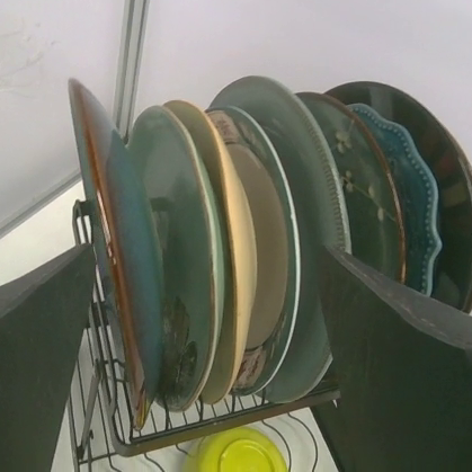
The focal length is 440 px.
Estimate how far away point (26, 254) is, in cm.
63.1
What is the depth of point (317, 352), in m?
0.246
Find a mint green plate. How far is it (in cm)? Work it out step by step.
Position in the image: (161, 145)
Edge pixels: (165, 108), (199, 392)
Apparent size = sqrt((199 - 165)**2 + (392 - 108)**2) = 286 px
True size ~ 16.7 cm
Depth = focal length * true size / apparent size = 440 * 16.7 / 286 = 25.7 cm
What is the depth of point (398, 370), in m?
0.088
